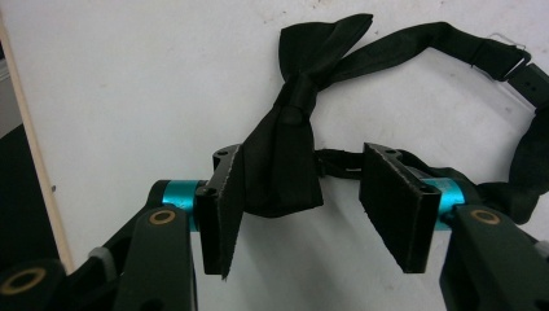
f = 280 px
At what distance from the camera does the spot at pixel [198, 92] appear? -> 0.15 m.
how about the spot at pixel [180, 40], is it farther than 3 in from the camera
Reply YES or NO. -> YES
